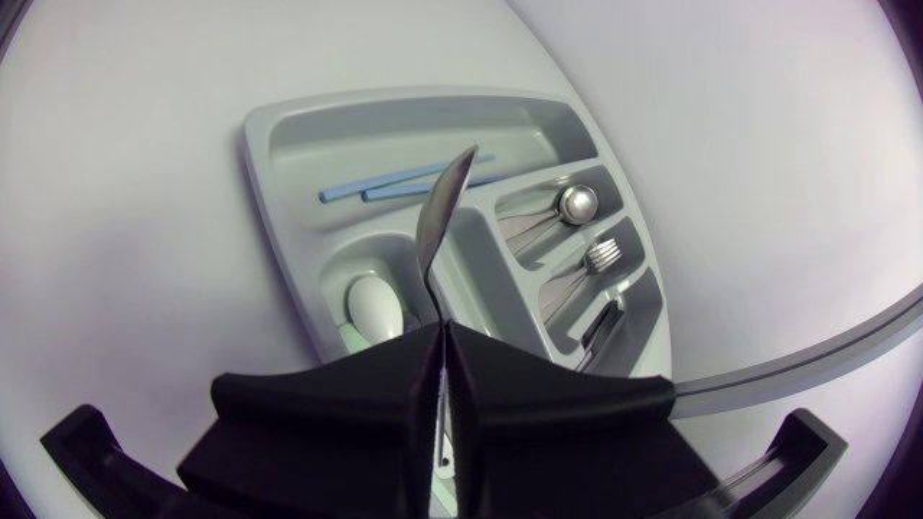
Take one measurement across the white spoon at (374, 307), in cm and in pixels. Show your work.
Physical span ≈ 2.9 cm
Edge pixels: (349, 316), (398, 300)
Apparent span = √((398 − 349)² + (316 − 300)²) = 52 px
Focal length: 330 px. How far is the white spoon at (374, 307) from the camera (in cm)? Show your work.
Depth = focal length × physical span ÷ apparent span = 330 × 2.9 ÷ 52 = 18.4 cm
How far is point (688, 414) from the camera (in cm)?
38.5
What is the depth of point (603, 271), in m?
0.34
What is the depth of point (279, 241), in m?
0.14
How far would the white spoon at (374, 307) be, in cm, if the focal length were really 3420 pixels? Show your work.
Depth = focal length × physical span ÷ apparent span = 3420 × 2.9 ÷ 52 = 190.7 cm
